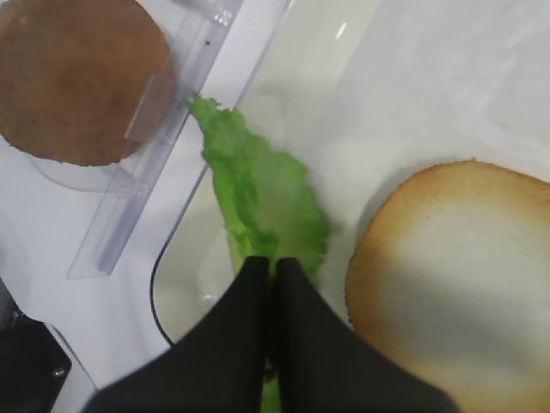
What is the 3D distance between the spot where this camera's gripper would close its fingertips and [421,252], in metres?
0.062

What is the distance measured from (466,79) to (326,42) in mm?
64

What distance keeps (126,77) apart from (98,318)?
0.548 feet

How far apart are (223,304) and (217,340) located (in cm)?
1.5

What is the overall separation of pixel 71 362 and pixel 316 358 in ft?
1.100

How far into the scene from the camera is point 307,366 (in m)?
0.066

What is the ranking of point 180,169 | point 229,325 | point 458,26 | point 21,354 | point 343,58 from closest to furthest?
point 229,325 < point 458,26 < point 343,58 < point 180,169 < point 21,354

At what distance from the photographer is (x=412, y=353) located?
0.507 feet

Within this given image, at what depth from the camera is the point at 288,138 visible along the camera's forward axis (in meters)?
0.208

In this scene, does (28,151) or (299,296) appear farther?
(28,151)

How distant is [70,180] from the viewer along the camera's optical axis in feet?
1.032

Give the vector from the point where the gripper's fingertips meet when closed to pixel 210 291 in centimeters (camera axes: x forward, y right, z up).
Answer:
(11.0, -3.7, -2.9)

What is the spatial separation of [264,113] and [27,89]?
0.108m

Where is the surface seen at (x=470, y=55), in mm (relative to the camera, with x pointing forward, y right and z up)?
(164, 75, 53)

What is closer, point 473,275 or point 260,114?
point 473,275

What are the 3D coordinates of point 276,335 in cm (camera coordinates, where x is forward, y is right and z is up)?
(11.0, 0.0, -3.7)

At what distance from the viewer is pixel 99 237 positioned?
291 millimetres

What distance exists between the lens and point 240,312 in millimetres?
86

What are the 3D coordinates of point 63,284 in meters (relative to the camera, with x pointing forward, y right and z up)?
(0.314, -0.159, -0.067)

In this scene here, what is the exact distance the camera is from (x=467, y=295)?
0.146m

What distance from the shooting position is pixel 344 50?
193 mm

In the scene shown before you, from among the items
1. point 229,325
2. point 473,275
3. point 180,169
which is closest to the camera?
point 229,325

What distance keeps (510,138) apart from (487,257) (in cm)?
4.6

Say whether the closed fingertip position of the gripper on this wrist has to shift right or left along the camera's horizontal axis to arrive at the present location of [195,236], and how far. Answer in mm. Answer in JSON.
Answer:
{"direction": "left", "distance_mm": 43}

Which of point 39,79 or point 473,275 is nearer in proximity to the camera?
point 473,275

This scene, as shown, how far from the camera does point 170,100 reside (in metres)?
0.246

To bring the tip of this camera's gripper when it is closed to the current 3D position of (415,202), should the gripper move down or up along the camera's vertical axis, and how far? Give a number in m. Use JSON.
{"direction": "up", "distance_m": 0.022}
